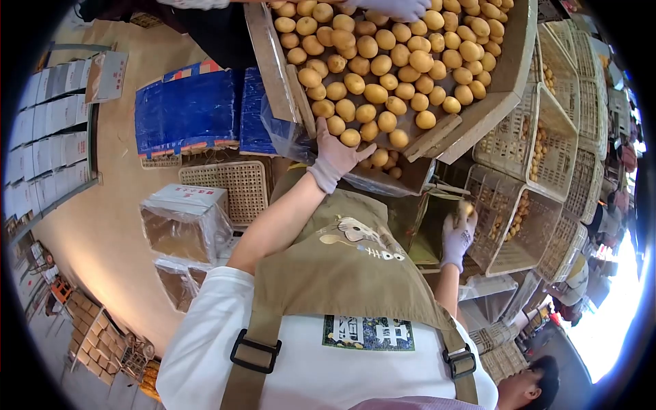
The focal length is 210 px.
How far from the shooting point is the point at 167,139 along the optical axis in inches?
29.83

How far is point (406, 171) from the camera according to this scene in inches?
26.84

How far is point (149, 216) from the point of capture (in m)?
0.72

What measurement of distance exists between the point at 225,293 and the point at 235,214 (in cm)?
97.3

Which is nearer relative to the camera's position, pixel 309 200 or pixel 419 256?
pixel 309 200

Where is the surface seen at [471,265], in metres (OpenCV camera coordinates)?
(0.675, 0.287, 0.803)

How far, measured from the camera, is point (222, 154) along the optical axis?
3.374 feet

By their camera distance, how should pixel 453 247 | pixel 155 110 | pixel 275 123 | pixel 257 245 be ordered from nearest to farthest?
pixel 257 245 → pixel 453 247 → pixel 275 123 → pixel 155 110

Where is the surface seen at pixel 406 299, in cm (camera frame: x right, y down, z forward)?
(8.4, 10.3, 20.2)

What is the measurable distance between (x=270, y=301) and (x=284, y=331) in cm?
3.4

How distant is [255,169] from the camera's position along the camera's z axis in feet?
3.30

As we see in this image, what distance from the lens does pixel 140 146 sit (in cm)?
76.3

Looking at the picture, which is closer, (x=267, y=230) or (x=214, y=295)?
(x=214, y=295)

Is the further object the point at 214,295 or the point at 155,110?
the point at 155,110

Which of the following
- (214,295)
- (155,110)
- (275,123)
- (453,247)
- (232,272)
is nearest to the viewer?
(214,295)

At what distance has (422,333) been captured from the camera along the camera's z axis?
0.19 m

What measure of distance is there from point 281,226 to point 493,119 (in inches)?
18.79

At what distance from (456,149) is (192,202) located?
96.9 cm

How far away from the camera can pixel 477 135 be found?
34.4cm

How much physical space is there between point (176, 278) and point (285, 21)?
49.61 inches

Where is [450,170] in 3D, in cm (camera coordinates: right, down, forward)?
(58.7, -16.5, 89.1)

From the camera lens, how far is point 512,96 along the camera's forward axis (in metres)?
0.28

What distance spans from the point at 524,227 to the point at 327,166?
1.21 m
